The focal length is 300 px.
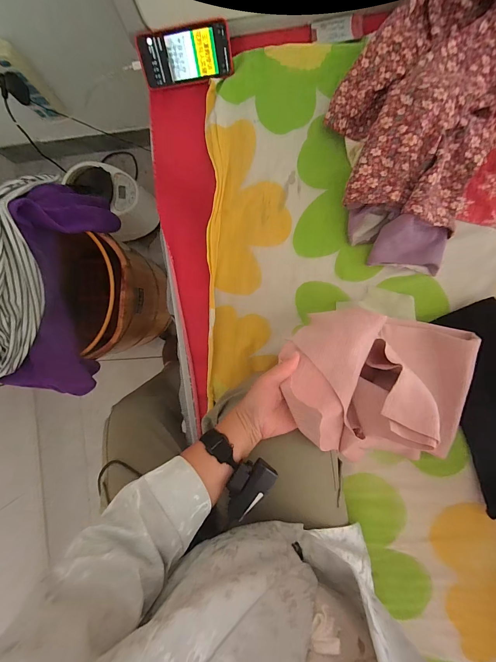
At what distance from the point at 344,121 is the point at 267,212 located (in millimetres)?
177

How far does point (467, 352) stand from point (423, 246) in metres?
0.18

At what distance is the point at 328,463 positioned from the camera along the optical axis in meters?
0.44

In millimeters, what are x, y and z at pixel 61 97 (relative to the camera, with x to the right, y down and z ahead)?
(-484, -606, 781)

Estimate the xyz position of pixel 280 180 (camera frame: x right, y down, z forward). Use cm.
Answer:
(5.7, -26.0, 52.0)

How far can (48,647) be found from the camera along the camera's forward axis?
185 mm

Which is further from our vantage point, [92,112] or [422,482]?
[92,112]

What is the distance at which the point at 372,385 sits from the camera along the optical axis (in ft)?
1.34

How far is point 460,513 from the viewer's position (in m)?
0.59

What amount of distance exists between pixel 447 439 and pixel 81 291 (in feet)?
2.89

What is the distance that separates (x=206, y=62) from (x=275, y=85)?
5.01 inches

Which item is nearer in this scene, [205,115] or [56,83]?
[205,115]

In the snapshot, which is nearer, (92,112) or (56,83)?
(56,83)

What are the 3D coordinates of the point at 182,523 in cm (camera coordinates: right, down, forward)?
(-6.9, 20.5, 32.0)

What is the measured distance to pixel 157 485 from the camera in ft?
1.09

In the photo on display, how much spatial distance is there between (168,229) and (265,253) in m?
0.18

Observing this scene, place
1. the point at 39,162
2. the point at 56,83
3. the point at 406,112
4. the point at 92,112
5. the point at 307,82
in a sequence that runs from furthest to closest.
the point at 39,162 → the point at 92,112 → the point at 56,83 → the point at 307,82 → the point at 406,112

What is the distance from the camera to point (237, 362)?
55.1 cm

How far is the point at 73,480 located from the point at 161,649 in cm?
122.7

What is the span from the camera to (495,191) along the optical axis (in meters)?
0.49

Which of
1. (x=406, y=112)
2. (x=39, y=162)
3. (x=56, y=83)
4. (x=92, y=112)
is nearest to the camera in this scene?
(x=406, y=112)

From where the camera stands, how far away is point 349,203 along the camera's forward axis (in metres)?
0.48

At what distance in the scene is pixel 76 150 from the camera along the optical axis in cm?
101.0
